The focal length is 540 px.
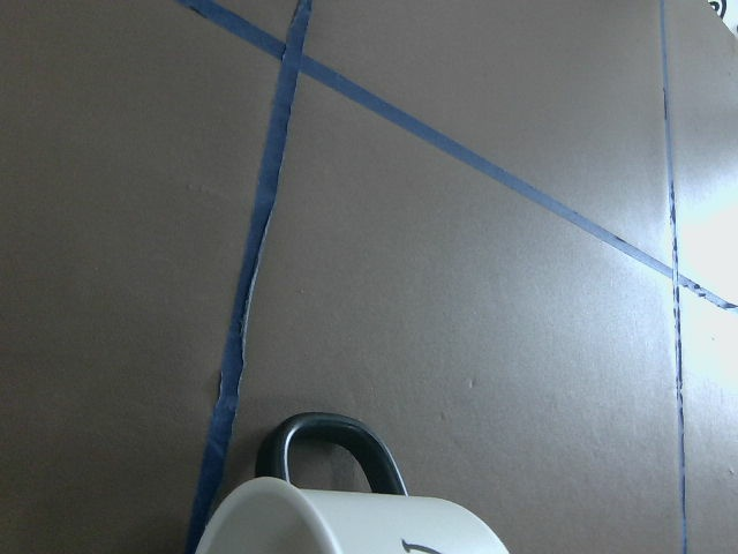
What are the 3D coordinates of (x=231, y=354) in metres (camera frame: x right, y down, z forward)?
(-0.055, 0.030, 0.214)

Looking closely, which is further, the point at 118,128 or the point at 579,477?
the point at 579,477

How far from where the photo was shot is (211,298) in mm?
213

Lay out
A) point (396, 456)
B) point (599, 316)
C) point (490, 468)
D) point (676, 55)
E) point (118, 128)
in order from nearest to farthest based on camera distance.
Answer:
1. point (118, 128)
2. point (396, 456)
3. point (490, 468)
4. point (599, 316)
5. point (676, 55)

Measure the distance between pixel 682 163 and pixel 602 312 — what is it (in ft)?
0.779

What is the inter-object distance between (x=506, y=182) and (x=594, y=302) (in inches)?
4.62

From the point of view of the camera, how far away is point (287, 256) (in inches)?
9.34

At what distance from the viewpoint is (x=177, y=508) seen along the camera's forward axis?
0.633ft

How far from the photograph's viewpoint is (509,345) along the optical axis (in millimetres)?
322

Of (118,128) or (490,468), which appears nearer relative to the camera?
(118,128)

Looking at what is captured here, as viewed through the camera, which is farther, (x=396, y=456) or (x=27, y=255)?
(x=396, y=456)

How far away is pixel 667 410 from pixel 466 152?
0.280m

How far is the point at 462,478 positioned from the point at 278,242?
6.18 inches

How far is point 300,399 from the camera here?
230mm

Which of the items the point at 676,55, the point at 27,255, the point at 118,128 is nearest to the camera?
the point at 27,255

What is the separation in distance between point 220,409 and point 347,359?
64 mm

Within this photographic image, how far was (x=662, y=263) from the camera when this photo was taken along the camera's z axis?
0.469 meters

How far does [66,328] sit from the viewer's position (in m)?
0.180

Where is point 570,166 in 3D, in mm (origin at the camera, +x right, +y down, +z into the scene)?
(148, -84, 397)

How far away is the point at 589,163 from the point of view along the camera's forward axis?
0.416 meters

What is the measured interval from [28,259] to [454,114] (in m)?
0.240

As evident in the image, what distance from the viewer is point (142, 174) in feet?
0.668

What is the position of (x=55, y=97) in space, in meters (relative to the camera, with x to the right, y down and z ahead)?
(-0.111, -0.065, 0.189)
